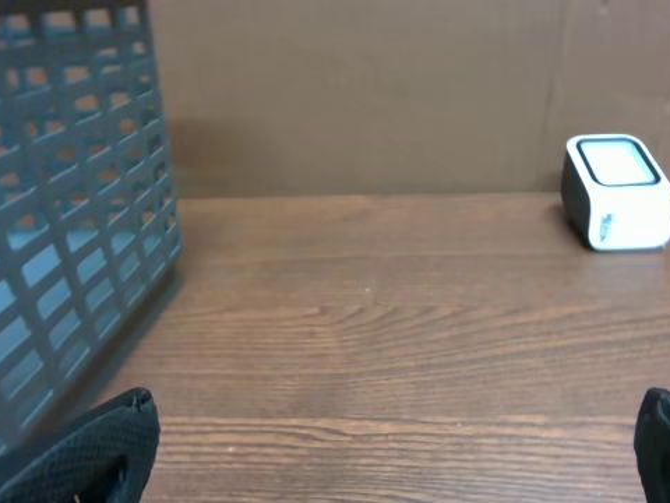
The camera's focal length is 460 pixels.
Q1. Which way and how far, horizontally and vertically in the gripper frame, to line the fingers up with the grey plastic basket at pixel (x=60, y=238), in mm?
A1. 193 millimetres left and 36 millimetres down

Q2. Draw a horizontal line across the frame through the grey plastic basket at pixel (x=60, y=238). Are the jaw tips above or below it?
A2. below

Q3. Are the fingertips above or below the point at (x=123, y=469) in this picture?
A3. above

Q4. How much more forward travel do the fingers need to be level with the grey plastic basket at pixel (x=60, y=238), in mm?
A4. approx. 169 millimetres

